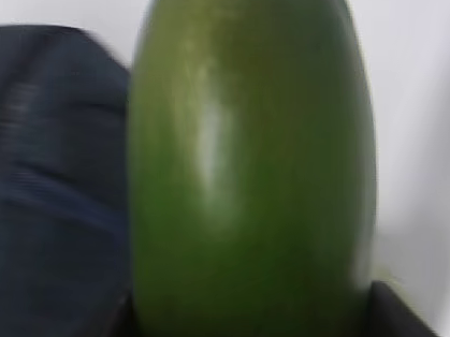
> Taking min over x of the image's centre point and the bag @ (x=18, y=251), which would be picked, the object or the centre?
The object.
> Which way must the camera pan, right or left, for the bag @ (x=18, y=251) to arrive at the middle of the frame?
Left.
